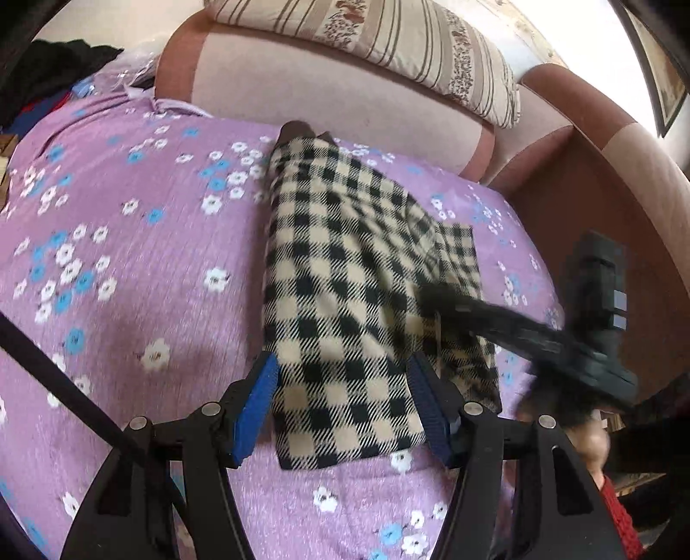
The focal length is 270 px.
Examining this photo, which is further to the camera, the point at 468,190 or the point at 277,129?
the point at 468,190

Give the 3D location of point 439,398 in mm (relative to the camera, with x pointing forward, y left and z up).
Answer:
(85, -34, -39)

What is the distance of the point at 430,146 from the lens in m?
0.518

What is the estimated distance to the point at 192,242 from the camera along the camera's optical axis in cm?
22.5

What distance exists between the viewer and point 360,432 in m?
0.147

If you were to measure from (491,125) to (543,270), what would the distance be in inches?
16.14

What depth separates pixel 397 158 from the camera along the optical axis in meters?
0.488

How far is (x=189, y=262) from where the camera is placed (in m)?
0.214

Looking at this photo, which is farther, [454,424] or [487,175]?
[487,175]

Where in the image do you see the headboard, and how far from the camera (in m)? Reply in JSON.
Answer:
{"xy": [327, 94], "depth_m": 0.391}

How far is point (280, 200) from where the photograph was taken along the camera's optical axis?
22.5 centimetres

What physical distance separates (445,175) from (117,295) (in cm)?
63.5

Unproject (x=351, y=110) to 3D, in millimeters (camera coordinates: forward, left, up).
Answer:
(425, -15, 340)

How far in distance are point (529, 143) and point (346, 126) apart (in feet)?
1.742

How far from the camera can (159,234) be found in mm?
212

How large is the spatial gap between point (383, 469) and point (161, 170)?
1.318ft

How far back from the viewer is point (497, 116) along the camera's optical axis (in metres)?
0.467
